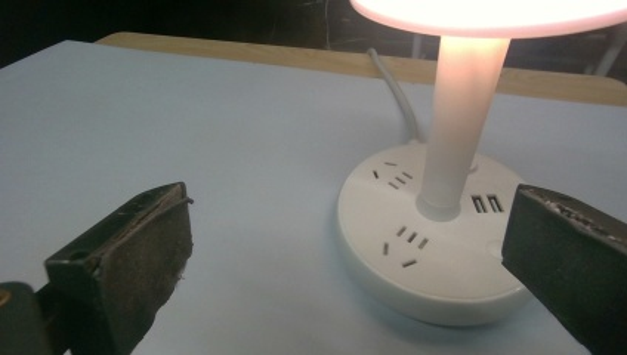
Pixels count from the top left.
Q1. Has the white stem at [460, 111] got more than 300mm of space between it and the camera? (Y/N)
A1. N

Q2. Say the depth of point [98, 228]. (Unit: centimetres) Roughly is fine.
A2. 7cm

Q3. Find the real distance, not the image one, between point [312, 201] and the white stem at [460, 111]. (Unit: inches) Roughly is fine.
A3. 5in

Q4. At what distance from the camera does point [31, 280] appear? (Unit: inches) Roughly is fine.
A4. 8in

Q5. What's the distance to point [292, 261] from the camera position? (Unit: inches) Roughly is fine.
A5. 8in

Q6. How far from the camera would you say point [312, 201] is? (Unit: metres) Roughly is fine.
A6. 0.24m

